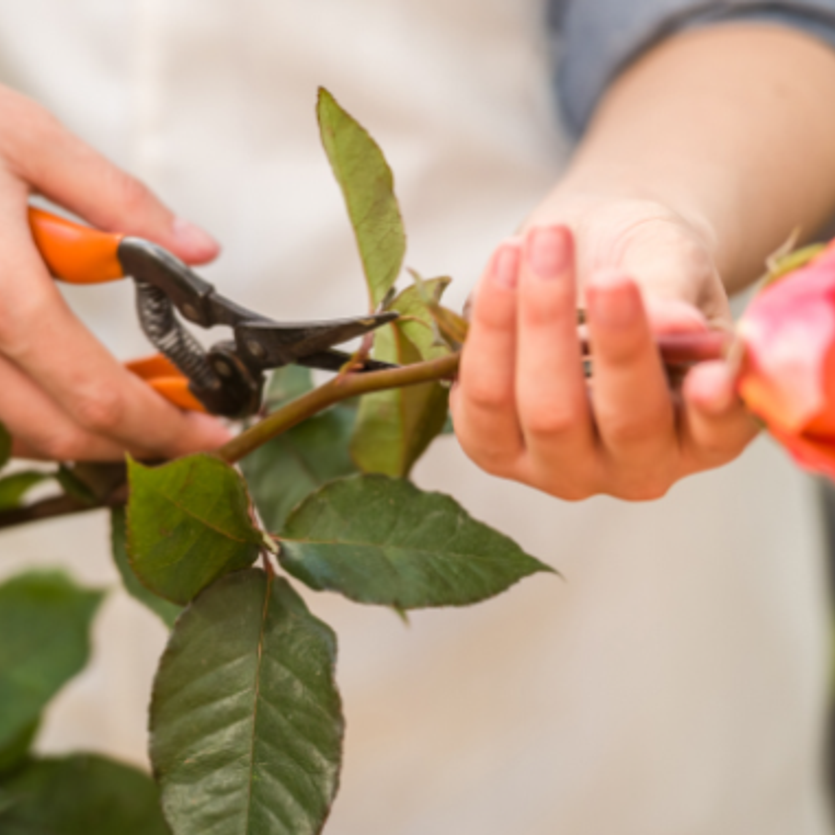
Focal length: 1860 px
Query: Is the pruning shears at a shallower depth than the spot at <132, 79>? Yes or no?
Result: yes
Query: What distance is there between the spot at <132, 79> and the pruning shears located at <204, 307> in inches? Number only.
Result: 10.1
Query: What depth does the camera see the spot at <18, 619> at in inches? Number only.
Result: 24.0
